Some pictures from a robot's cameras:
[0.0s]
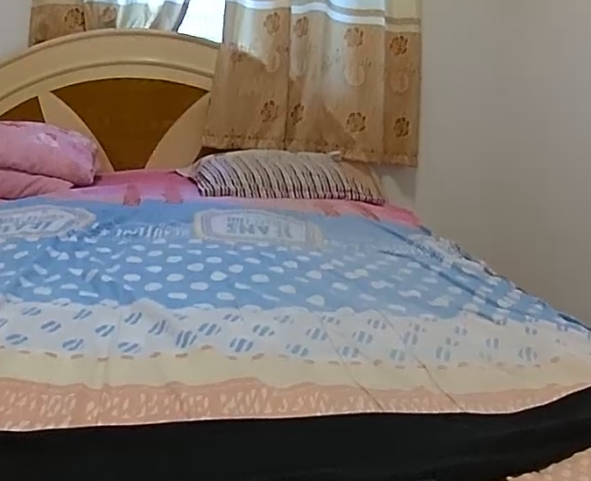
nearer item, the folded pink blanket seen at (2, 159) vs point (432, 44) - the folded pink blanket seen at (2, 159)
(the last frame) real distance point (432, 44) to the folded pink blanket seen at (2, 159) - 170 centimeters
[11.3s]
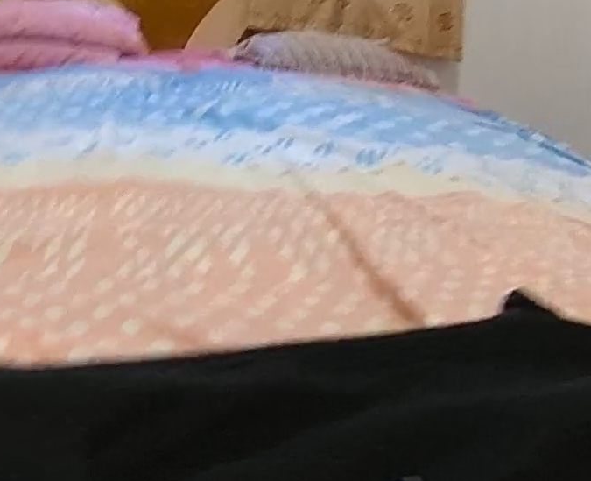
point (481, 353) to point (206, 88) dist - 82 centimeters
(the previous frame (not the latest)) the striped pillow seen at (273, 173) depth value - 170 centimeters
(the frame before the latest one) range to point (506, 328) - 80 centimeters
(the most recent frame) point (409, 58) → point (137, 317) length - 199 centimeters
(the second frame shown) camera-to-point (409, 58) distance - 199 centimeters
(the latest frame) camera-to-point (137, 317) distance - 23 centimeters
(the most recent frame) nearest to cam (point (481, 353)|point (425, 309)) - point (481, 353)
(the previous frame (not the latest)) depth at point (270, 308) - 77 centimeters
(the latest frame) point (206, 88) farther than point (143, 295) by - 68 centimeters
